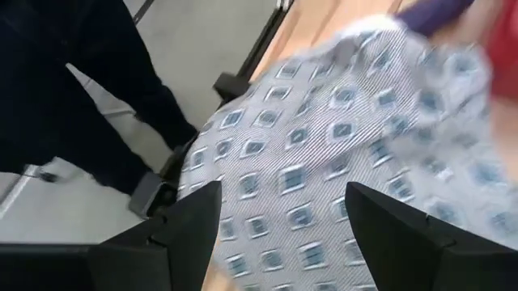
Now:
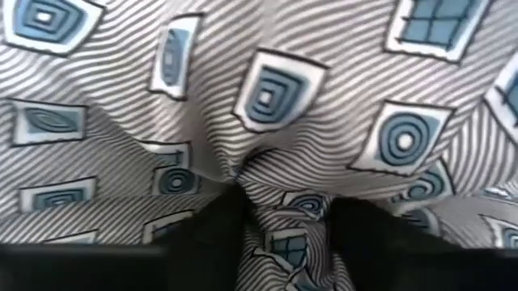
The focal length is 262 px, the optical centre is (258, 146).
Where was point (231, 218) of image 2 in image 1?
on the gripper
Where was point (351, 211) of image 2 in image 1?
on the gripper
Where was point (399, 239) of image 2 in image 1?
on the gripper
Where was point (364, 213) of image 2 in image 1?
on the gripper
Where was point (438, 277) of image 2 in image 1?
on the gripper
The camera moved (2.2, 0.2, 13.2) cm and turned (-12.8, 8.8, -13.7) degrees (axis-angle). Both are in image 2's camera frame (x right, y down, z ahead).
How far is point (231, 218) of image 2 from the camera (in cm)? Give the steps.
Match in image 1: it moves with the camera, so can't triangulate
Depth ≈ 7.5 cm
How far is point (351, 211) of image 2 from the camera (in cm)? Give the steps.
Match in image 1: it moves with the camera, so can't triangulate
Depth ≈ 7.9 cm
